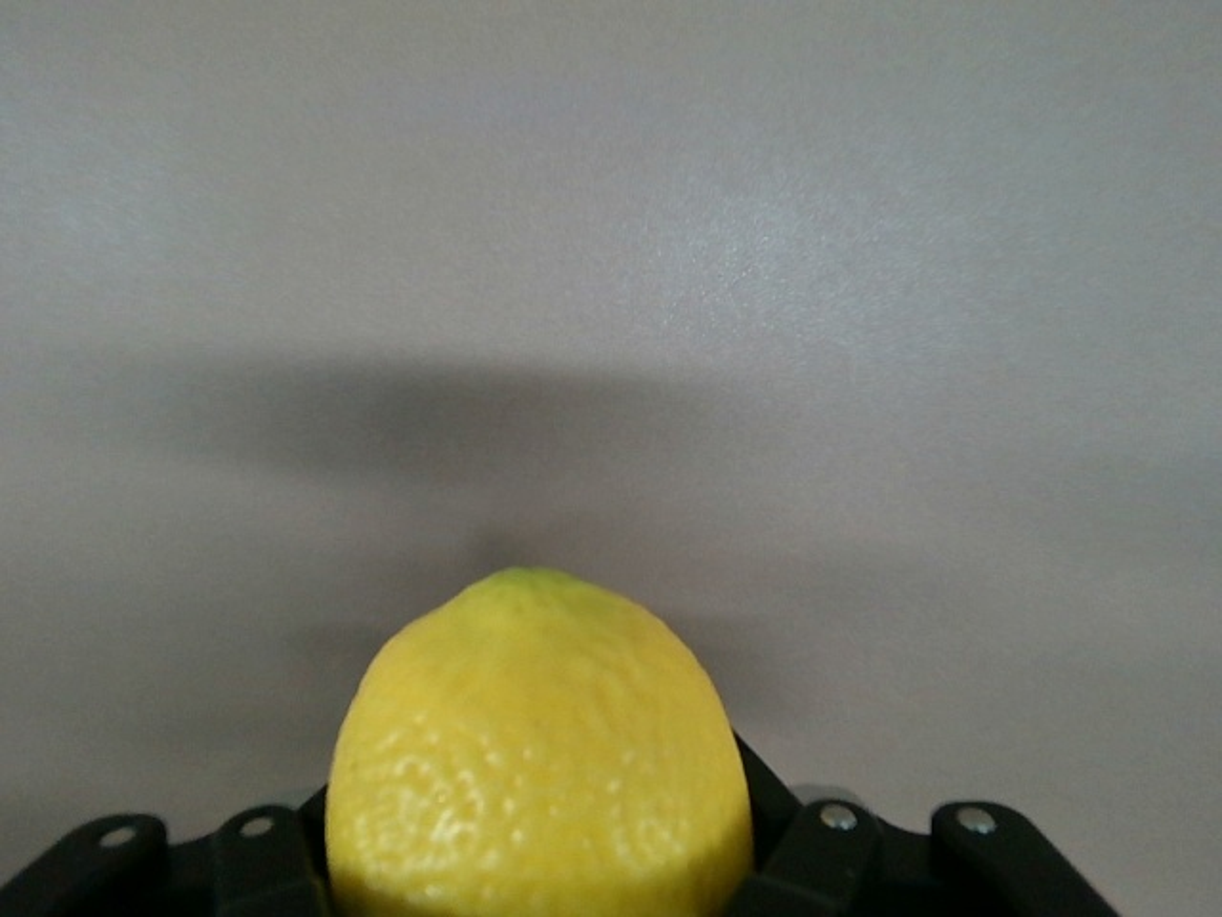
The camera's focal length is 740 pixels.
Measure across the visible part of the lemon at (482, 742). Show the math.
Actual span ≈ 6.2 cm
Edge pixels: (338, 742), (734, 742)
Apparent span = 734 − 338 = 396 px
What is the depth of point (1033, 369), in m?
0.20
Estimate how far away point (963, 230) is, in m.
0.20
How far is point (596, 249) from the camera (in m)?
0.20
